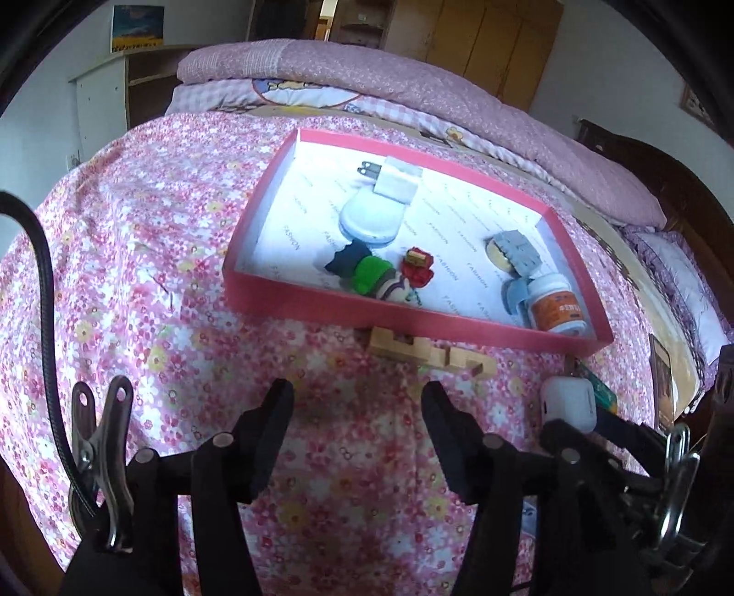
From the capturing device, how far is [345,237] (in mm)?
181

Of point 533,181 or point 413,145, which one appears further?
point 533,181

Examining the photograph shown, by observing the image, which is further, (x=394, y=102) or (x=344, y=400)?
(x=394, y=102)

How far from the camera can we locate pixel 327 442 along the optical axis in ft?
0.39

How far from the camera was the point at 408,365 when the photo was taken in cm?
14.5

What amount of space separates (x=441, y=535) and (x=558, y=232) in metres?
0.29

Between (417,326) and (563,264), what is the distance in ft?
0.68

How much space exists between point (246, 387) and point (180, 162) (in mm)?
257

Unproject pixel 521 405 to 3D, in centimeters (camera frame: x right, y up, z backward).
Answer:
(10.4, -5.8, -14.6)

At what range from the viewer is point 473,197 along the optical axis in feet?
0.82

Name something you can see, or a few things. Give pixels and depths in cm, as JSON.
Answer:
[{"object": "orange label", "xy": [558, 310], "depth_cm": 15.0}, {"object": "white plug adapter", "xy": [397, 179], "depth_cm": 17.2}, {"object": "pink tray", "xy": [321, 307], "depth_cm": 13.2}, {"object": "pale blue oval dish", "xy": [372, 218], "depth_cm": 17.8}, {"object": "pale wooden block puzzle", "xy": [427, 353], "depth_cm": 14.4}, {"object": "small red toy", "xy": [418, 268], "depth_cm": 16.7}]

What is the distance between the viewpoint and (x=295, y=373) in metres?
0.13

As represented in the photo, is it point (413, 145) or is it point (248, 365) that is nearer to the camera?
point (248, 365)

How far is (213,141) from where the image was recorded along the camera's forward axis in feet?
0.93

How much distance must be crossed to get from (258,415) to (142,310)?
0.09 metres

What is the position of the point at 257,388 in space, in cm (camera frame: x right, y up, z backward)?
(-4.6, -3.5, -12.3)

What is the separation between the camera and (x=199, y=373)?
4.64 inches

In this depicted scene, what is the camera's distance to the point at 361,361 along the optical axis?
14.2 cm
